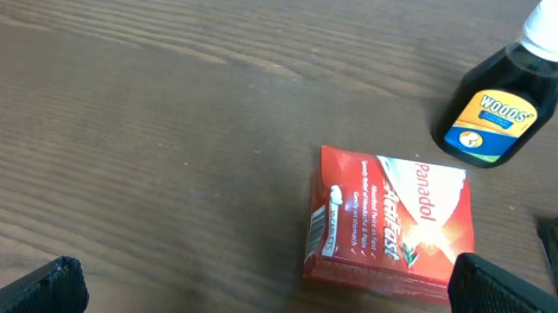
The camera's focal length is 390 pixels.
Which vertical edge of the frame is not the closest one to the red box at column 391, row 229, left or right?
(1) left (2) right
(1) left

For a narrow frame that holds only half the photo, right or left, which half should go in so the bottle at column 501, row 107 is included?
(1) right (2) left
(1) right

